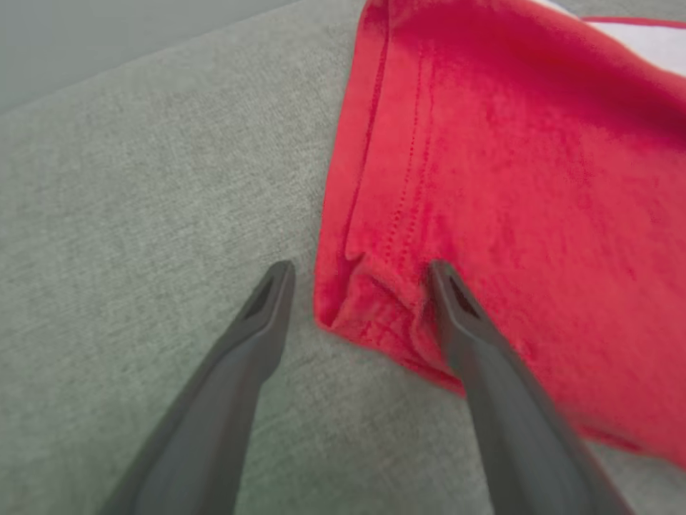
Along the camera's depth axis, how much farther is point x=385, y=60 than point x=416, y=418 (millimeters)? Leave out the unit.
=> 44
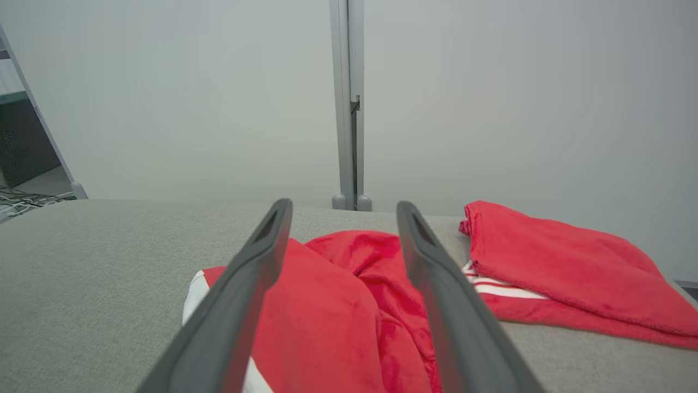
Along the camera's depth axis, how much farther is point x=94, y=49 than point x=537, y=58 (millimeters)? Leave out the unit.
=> 156
